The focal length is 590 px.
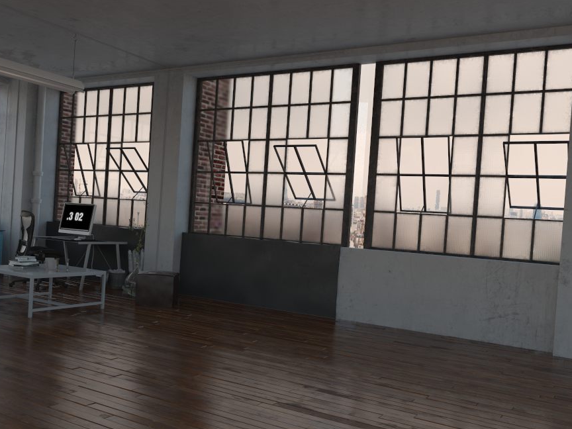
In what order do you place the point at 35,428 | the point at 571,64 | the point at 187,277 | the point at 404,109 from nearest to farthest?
1. the point at 35,428
2. the point at 571,64
3. the point at 404,109
4. the point at 187,277

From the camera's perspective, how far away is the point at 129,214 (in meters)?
9.28

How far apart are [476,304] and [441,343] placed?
0.66 metres

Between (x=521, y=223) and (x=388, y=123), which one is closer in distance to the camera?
(x=521, y=223)

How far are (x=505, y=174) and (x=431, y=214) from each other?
35.7 inches

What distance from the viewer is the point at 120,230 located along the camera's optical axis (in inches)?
360

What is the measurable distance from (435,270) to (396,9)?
2818 millimetres

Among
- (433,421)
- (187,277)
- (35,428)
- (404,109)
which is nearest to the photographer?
(35,428)

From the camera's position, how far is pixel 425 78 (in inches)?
273

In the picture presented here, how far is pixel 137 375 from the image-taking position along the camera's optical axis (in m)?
4.12

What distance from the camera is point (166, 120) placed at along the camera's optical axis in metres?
8.53

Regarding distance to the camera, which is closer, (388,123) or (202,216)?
(388,123)

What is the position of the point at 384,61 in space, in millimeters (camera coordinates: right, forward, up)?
(1192, 7167, 1845)

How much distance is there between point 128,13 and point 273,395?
444cm

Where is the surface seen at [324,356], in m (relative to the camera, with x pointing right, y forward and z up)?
(0.33, 5.10, -1.24)

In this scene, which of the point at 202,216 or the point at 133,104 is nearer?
the point at 202,216

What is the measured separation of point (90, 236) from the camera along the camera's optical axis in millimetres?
9497

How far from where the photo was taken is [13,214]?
31.9ft

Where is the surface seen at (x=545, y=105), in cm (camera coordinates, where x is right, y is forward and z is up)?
(273, 627, 114)

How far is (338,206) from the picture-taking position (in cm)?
743

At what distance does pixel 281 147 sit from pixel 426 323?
2820 millimetres

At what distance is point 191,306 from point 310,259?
1638mm

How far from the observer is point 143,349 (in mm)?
4933
